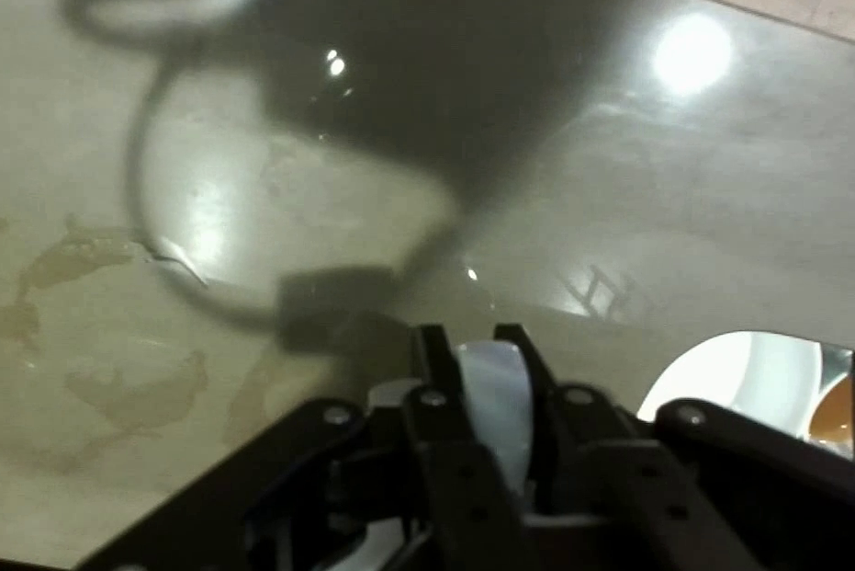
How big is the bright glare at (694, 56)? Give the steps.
Real size ≈ 2.3 cm
Opposite edges: (667, 29), (718, 80)
Size in the image = √((718 - 667)² + (80 - 29)²) = 72 px
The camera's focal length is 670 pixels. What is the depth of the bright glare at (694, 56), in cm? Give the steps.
Distance = focal length × real size / size in the image = 670 × 2.3 / 72 = 21.4 cm
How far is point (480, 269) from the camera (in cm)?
22.8
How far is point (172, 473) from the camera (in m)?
0.26
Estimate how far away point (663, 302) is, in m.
0.23
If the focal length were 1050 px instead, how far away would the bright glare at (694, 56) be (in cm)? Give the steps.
Distance = focal length × real size / size in the image = 1050 × 2.3 / 72 = 33.5 cm
